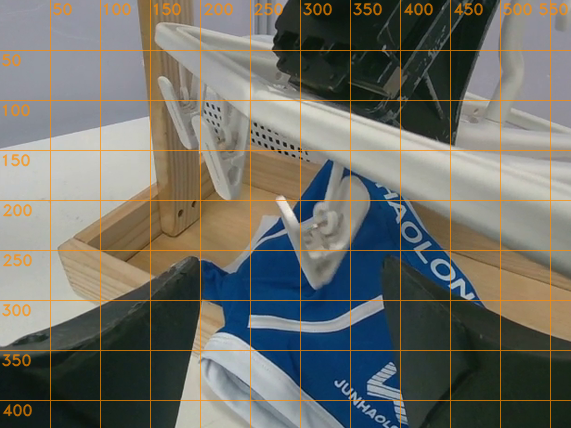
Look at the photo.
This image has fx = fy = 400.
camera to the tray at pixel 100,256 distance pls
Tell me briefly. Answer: About 31.3 centimeters.
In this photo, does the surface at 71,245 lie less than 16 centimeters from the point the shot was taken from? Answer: Nope.
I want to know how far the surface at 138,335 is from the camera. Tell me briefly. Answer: About 8.8 centimeters from the camera.
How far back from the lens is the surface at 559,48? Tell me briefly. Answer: Maybe 41.8 centimeters.
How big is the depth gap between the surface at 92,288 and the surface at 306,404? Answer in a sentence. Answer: It's 8.4 centimeters farther away.
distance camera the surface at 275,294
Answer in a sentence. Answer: The depth is 26.8 centimeters.
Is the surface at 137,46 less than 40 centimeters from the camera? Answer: Nope.
